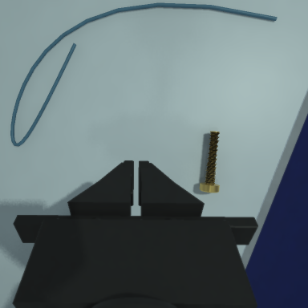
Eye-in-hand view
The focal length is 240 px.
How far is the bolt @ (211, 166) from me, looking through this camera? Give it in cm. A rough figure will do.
24 cm
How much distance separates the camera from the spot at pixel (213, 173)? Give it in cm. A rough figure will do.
24 cm
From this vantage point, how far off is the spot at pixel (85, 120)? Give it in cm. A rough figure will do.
25 cm
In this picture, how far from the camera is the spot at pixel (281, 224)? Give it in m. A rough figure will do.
0.77 m
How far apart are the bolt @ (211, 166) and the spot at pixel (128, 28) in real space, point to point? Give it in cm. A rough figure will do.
16 cm
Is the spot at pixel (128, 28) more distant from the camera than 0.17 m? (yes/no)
yes
